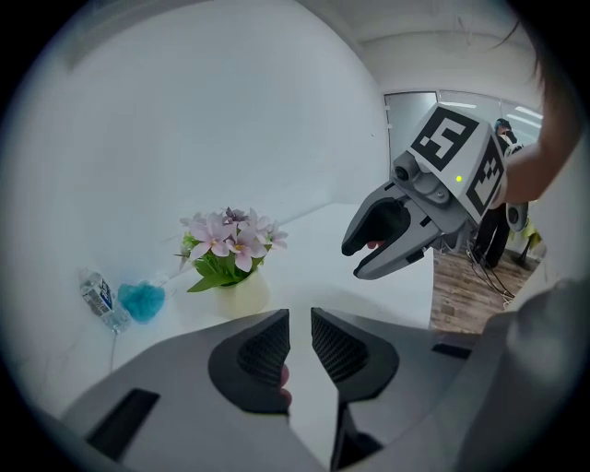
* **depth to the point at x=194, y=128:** 30.9 cm.
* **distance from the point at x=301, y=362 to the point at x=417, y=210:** 23.4 cm.
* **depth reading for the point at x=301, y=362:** 15.8 cm.
